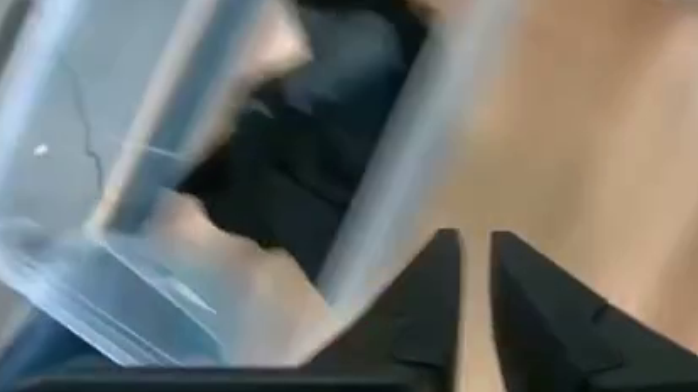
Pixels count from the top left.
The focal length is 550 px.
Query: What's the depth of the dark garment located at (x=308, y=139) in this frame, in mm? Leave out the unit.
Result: 368
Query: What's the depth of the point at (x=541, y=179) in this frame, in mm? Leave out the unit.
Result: 320
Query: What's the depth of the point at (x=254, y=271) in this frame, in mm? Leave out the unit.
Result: 388
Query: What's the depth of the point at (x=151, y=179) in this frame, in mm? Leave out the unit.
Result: 407
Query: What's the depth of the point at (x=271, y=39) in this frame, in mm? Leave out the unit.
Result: 389
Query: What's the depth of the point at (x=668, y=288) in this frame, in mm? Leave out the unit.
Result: 293
